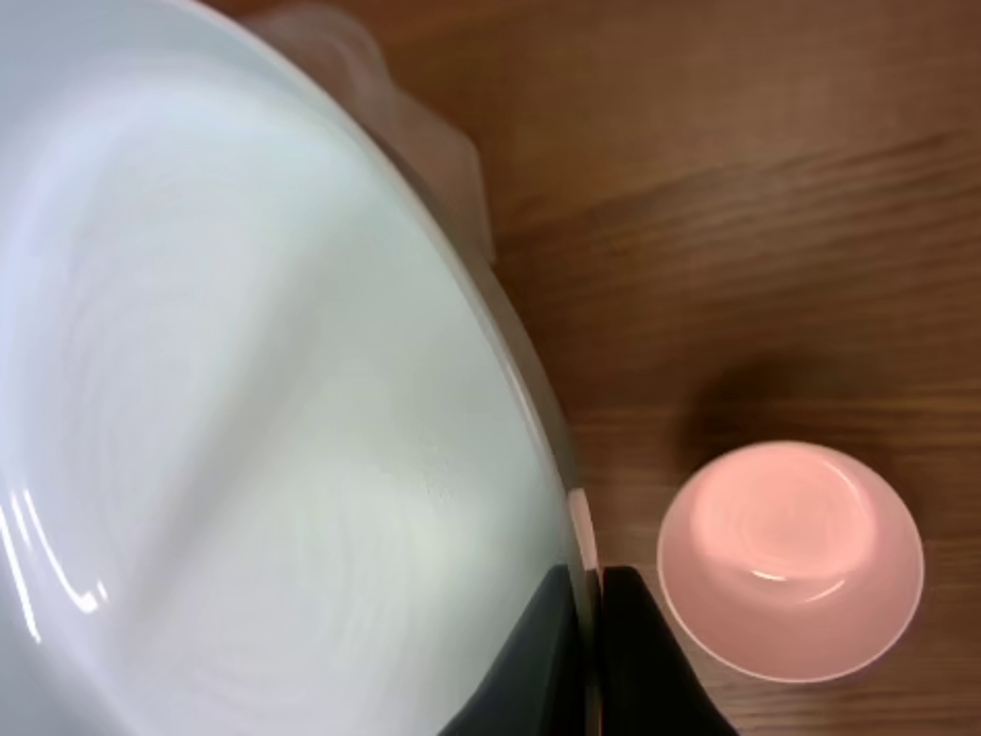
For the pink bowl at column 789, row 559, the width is 12.2 cm.
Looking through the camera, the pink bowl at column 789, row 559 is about 35.9 cm away.
